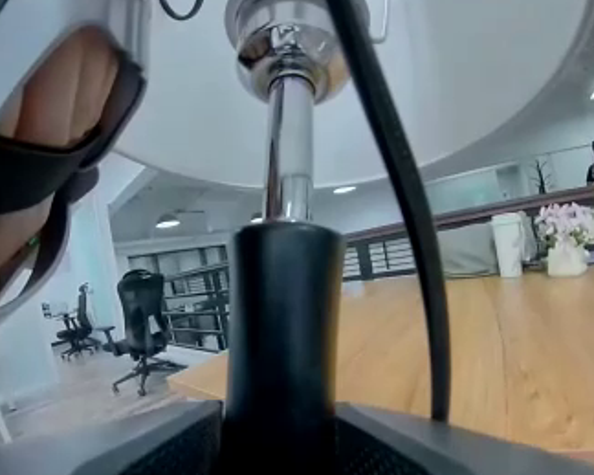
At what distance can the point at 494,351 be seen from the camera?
0.34m

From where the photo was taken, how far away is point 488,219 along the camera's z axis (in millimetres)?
980

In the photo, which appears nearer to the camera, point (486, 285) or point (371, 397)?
point (371, 397)

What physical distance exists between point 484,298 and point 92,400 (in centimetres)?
286.6

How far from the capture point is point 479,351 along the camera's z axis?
1.164 feet

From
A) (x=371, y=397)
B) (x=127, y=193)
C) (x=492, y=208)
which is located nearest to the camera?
(x=371, y=397)

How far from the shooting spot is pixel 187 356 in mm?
2407

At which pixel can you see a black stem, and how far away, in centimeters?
(274,402), 8.4 centimeters

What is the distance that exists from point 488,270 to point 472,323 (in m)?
0.47

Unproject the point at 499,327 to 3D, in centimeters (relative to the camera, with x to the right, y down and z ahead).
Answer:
(36.1, 15.0, 41.9)

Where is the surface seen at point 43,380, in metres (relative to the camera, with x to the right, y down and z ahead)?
(-2.878, 1.565, 2.170)

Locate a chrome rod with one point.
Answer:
[283, 147]

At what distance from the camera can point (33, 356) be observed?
85.64 inches

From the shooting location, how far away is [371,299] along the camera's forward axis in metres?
0.86

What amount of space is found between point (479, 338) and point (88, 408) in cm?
270.6

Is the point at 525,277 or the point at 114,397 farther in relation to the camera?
the point at 114,397

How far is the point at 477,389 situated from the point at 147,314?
7.901 feet

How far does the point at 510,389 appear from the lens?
0.796 feet

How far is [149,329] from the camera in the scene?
207.7cm
